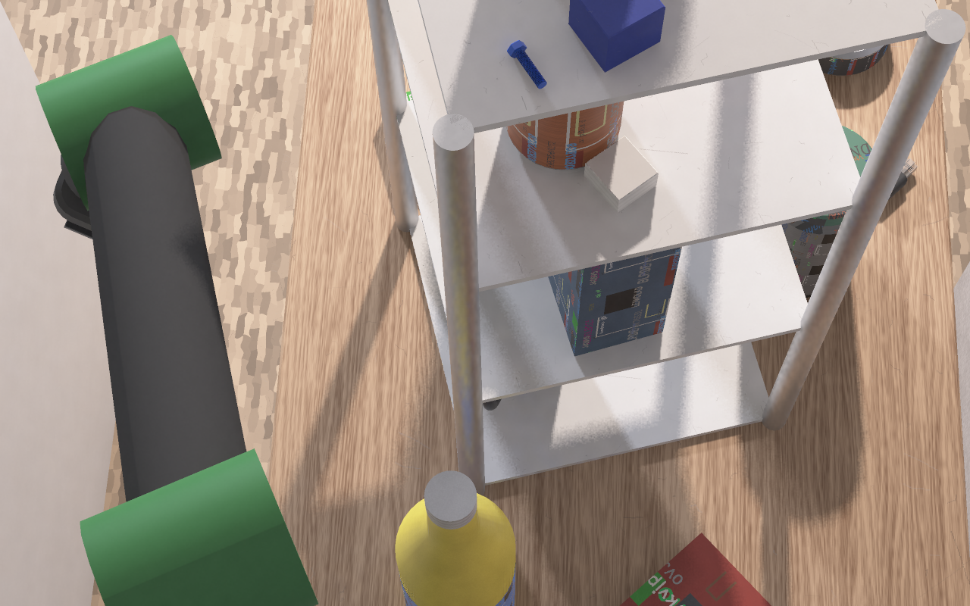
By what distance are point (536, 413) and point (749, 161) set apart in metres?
0.389

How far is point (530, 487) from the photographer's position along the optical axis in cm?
131.9

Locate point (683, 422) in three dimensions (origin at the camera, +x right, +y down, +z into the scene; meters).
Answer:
(0.149, 0.090, 1.331)

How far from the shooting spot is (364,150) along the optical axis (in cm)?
142.9

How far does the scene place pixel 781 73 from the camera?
102.2cm

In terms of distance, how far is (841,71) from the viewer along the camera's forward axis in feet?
4.723

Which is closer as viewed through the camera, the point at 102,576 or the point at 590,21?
the point at 102,576

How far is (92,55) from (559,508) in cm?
130.6

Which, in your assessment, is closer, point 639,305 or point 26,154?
point 639,305

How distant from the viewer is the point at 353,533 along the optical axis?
130.6cm

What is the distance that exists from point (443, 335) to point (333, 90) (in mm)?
237

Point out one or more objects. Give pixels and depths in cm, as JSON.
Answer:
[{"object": "bolt", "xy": [526, 63], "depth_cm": 80.7}, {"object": "bottle", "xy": [456, 548], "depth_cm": 105.1}]

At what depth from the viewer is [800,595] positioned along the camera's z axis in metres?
1.285

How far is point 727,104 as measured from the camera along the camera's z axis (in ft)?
3.329

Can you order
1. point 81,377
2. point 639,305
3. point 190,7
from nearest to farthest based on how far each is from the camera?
point 639,305
point 81,377
point 190,7

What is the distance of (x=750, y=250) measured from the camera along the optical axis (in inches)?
46.55

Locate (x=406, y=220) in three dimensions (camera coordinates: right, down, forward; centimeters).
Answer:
(-6.1, -6.4, 138.1)

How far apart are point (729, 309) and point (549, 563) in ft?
0.836
